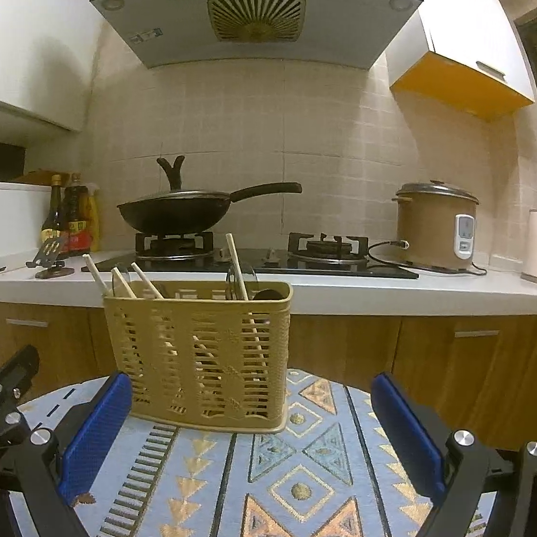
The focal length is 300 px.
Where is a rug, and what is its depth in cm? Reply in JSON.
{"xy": [307, 515], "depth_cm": 18.2}
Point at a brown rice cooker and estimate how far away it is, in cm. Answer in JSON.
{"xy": [437, 213], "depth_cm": 67.0}
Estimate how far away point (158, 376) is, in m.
0.280
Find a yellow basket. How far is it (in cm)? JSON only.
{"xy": [205, 360], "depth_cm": 26.6}
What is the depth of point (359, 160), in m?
0.957
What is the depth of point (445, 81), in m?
0.682
